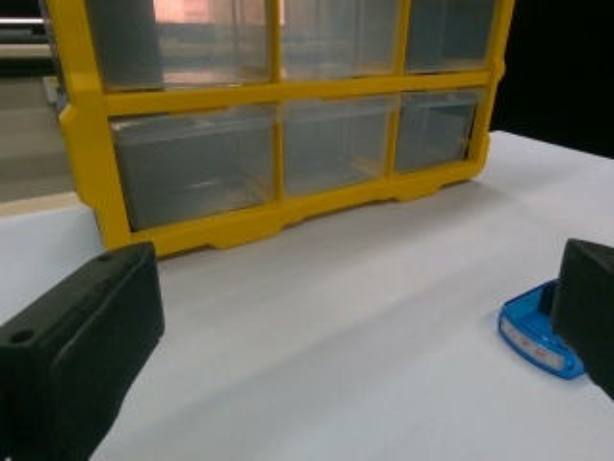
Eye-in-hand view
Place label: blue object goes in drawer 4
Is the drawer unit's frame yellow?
Yes, it's yellow.

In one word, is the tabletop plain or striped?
Plain

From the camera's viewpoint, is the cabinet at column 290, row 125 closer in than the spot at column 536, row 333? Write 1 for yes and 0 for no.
0

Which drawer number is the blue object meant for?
The blue object is meant for drawer 4.

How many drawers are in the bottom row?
Three drawers

